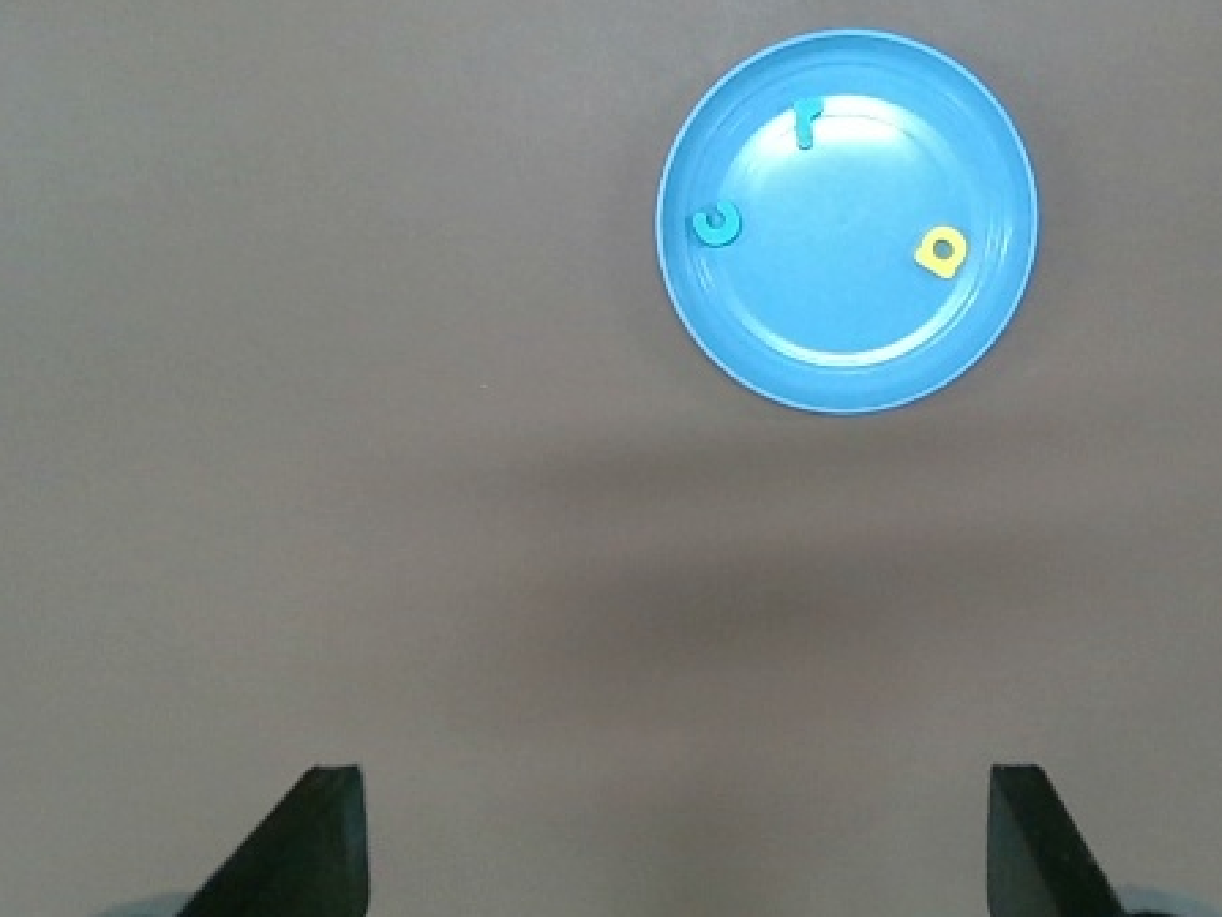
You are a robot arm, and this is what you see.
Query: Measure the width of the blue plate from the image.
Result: Somewhere near 196mm.
